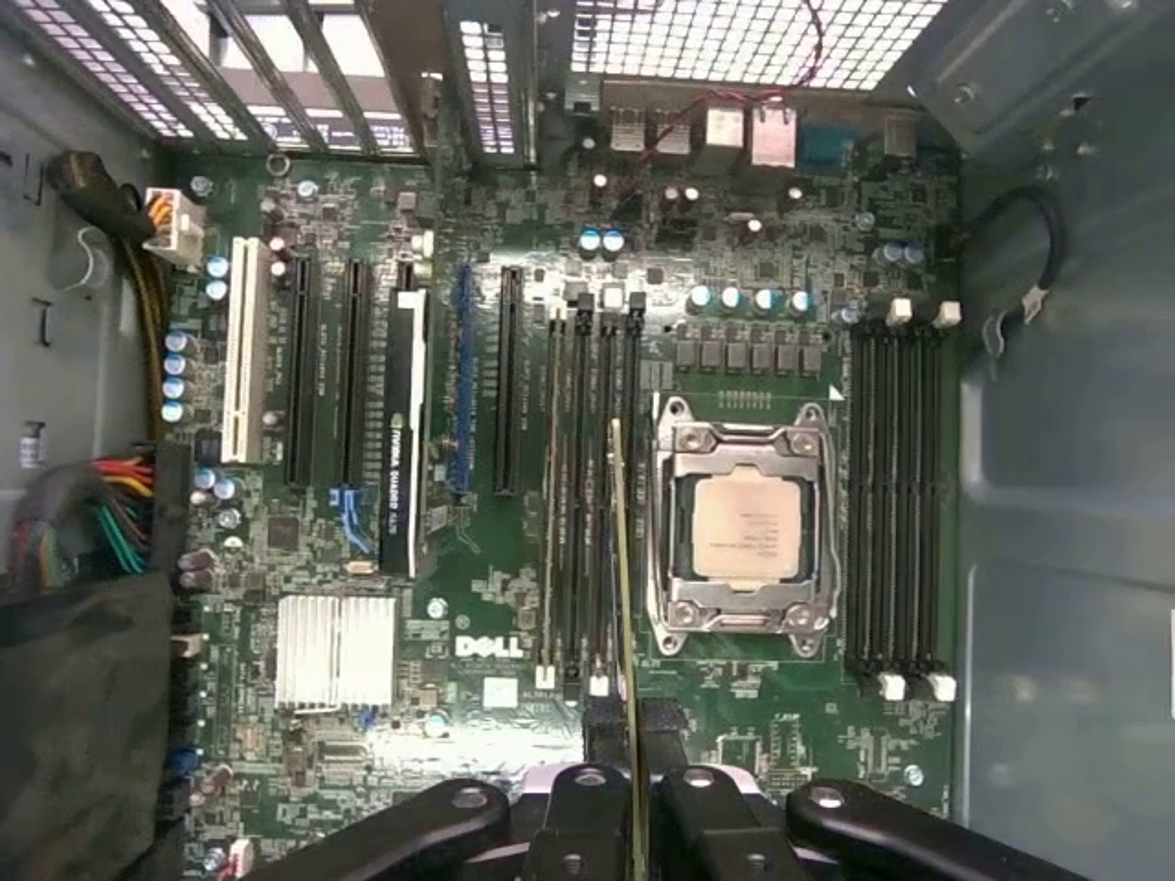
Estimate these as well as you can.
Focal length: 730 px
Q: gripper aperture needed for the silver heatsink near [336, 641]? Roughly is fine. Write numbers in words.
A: four centimetres
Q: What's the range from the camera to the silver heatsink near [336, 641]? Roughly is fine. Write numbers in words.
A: twenty-eight centimetres
